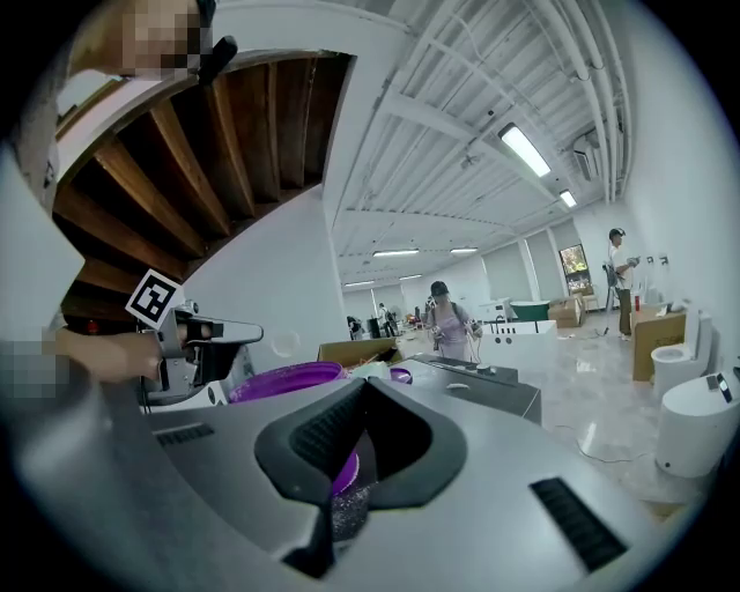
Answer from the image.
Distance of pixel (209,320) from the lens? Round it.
Approx. 18 cm.
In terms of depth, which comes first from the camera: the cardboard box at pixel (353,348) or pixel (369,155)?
The cardboard box at pixel (353,348).
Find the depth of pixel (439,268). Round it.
Approx. 512 cm.
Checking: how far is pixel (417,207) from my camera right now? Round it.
Approx. 275 cm.
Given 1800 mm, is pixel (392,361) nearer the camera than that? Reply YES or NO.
YES.
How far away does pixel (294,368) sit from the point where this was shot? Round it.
Approx. 29 cm.
